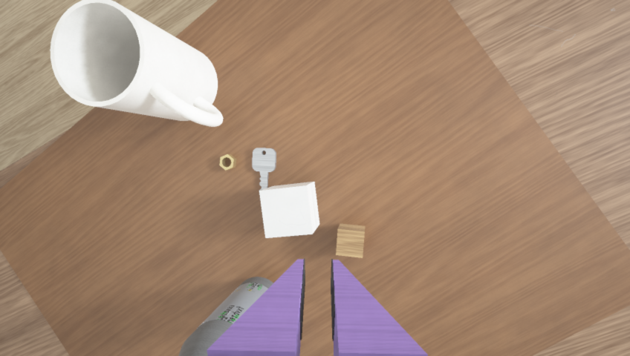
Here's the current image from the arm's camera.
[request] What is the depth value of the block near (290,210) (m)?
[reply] I'd say 0.271 meters.
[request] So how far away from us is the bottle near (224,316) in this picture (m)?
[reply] The bottle near (224,316) sits about 0.243 meters away.
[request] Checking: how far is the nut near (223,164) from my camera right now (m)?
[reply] 0.314 meters from the camera.
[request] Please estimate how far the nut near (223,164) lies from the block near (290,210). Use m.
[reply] My estimate is 0.086 meters.
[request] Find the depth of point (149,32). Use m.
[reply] Point (149,32) sits about 0.222 meters away.
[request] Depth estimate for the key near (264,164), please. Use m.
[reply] Close to 0.308 meters.
